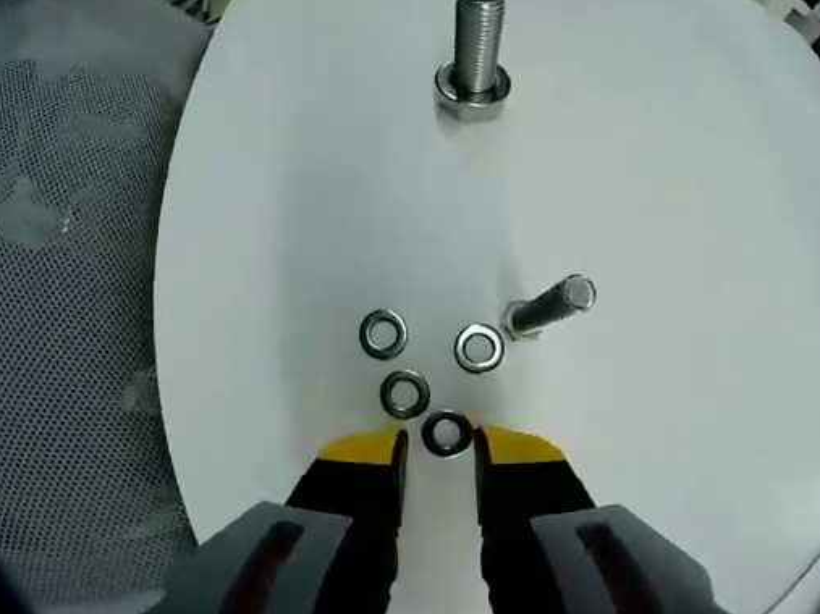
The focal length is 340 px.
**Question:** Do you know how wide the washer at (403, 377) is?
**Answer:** Somewhere near 0.7 in.

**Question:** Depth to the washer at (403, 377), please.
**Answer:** About 4.9 in from the camera.

